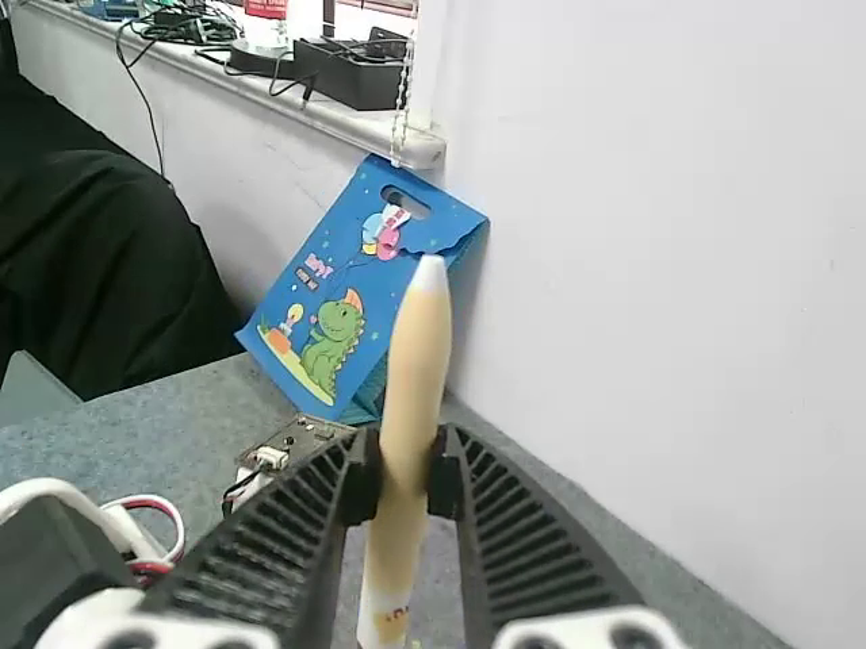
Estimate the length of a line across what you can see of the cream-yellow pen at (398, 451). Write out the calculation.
Physical size: about 1.0 cm
Endpoints: (379, 449), (429, 456)
Apparent size = sqrt((429 - 379)^2 + (456 - 449)^2) = 50 px
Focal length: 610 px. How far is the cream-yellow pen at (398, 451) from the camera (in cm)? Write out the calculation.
Depth = focal length * physical size / apparent size = 610 * 1.0 / 50 = 12.2 cm
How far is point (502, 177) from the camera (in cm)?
56.7
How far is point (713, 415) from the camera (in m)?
0.467
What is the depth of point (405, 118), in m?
0.635
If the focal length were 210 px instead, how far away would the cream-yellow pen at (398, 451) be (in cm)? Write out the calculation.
Depth = focal length * physical size / apparent size = 210 * 1.0 / 50 = 4.2 cm
